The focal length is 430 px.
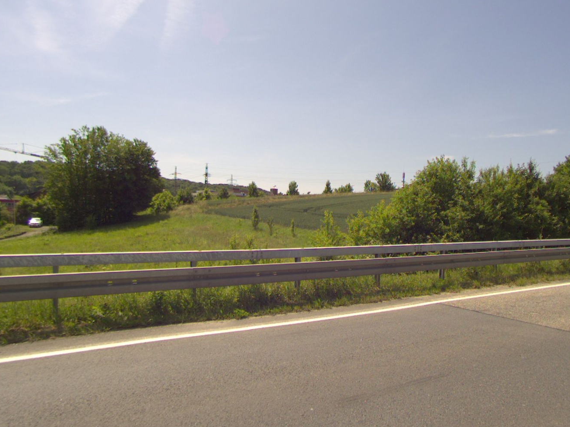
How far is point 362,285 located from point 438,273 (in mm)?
2349

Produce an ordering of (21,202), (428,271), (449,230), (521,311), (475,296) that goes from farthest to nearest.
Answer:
(21,202) → (449,230) → (428,271) → (475,296) → (521,311)

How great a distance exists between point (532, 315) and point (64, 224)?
72.8m

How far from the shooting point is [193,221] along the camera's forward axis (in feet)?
207

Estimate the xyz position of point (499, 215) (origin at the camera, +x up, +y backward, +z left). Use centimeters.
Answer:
(-9, -2777, -1380)

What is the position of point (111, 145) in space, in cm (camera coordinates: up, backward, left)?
(1098, -7024, 2904)

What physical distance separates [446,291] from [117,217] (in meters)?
70.7

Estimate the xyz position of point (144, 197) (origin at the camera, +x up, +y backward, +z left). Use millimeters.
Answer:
(2663, -72610, 24222)

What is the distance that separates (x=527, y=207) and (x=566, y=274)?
63.0ft

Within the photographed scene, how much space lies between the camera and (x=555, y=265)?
12.4 metres

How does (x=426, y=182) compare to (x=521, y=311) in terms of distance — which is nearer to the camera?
(x=521, y=311)

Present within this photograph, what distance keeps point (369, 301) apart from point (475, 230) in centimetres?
2096

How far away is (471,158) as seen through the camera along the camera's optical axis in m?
29.3

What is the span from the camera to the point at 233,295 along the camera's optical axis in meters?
7.17

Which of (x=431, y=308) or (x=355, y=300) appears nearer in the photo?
(x=431, y=308)

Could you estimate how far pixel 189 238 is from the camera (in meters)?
47.8

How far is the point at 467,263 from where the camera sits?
998 cm

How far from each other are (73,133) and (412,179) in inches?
2291

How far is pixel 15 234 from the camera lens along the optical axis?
61111mm

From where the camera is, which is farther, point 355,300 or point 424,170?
point 424,170

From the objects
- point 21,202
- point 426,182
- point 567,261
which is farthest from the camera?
point 21,202

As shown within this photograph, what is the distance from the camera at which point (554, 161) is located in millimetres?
36731

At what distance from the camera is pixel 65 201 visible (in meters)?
68.0
